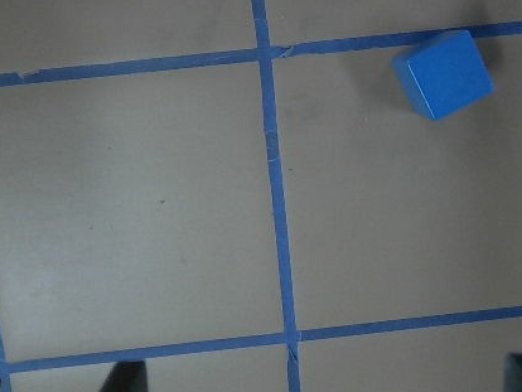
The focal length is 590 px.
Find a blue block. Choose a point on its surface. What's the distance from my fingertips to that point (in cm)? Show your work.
Where the fingertips would meet: at (322, 371), depth ≈ 16.0 cm
Blue block: at (443, 73), depth ≈ 41.3 cm
Forward = object depth − fingertip depth = 41.3 − 16.0 = 25.3 cm
Right of the fingertips ≈ 10.4 cm
Down from the fingertips ≈ -11.9 cm
Straight-line distance = √(forward² + right² + down²) = √(25.3² + 10.4² + (-11.9)²) = 29.8 cm
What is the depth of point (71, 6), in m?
0.443
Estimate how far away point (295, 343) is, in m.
0.503
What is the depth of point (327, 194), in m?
0.479
